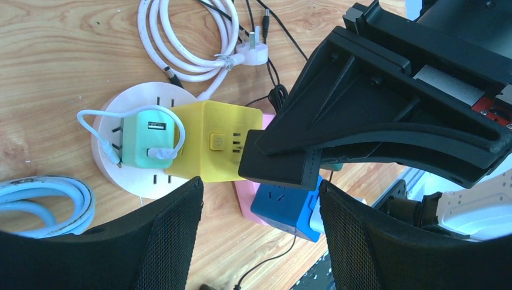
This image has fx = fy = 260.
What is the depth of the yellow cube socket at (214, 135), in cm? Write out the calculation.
Physical size ≈ 5.8 cm
Edges: (211, 181), (217, 102)
Size in pixels = √((217 - 211)² + (181 - 102)²) = 79 px
Depth = focal length · physical size / size in pixels = 260 · 5.8 / 79 = 19.1 cm
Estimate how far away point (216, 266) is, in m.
0.296
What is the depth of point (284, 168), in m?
0.160
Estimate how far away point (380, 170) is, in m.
0.568
